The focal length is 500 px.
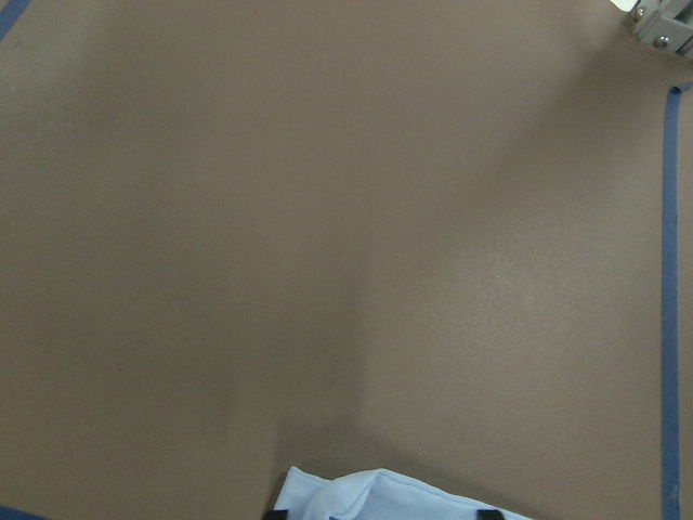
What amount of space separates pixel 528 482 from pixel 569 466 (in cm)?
2.3

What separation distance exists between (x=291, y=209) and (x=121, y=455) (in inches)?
5.39

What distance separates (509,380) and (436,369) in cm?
3.7

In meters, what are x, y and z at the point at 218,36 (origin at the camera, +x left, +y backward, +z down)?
(0.076, -0.295, -0.133)

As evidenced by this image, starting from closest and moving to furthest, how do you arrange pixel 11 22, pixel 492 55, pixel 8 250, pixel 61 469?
1. pixel 61 469
2. pixel 8 250
3. pixel 11 22
4. pixel 492 55

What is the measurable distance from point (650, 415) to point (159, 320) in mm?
247

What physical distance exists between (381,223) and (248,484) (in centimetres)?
14.1

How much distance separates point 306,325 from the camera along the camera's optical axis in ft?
0.794

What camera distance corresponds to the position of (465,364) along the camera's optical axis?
24.9 centimetres

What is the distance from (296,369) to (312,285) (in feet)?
0.139

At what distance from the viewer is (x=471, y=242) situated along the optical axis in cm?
27.5

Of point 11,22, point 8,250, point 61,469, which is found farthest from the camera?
point 11,22

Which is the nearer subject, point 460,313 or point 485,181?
point 460,313

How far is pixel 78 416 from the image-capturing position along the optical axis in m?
0.211

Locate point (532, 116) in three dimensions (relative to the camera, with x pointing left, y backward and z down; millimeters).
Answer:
(-116, -315, -92)

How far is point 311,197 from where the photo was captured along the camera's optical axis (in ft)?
0.879

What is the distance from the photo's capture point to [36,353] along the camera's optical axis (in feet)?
0.713

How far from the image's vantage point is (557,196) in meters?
0.296

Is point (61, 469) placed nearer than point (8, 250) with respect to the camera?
Yes

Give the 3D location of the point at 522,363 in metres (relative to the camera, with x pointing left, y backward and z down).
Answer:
(-0.088, -0.254, 0.051)

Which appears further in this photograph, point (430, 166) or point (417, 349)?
point (430, 166)

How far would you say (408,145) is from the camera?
0.291m

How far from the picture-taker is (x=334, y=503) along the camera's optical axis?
0.657 ft
